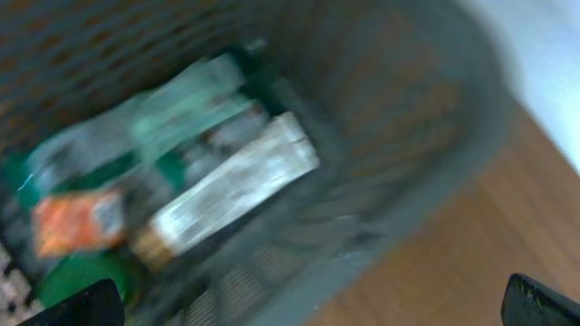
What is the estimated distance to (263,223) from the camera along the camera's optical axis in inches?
17.71

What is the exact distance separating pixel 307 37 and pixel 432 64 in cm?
15.9

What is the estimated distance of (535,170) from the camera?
0.557m

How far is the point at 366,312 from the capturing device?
0.473 metres

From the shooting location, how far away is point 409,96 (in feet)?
1.064

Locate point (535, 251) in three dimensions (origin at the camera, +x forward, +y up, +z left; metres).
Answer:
(0.525, -0.127, -0.350)

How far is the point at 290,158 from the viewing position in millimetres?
448

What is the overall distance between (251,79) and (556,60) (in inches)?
16.28

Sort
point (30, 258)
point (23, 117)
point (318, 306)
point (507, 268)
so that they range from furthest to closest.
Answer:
1. point (507, 268)
2. point (30, 258)
3. point (23, 117)
4. point (318, 306)

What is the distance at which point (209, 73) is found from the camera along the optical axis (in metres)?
0.458

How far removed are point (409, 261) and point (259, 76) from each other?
305mm

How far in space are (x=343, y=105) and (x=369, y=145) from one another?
0.055m

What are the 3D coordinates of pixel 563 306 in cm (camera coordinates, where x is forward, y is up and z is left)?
(7.2, -2.8, -5.4)

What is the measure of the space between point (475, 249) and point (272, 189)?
29.9cm

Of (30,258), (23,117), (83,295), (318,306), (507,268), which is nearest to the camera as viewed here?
(83,295)

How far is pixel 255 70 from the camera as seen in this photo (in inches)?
18.96

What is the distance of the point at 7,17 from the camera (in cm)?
28.4

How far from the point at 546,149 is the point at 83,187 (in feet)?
2.069

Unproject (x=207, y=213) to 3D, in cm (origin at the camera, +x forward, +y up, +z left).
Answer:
(40.8, -5.3, 8.4)

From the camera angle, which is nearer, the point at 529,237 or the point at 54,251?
the point at 54,251

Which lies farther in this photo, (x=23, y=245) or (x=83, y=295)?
(x=23, y=245)

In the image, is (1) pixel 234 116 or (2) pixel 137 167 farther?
(1) pixel 234 116

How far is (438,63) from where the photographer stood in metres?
0.279
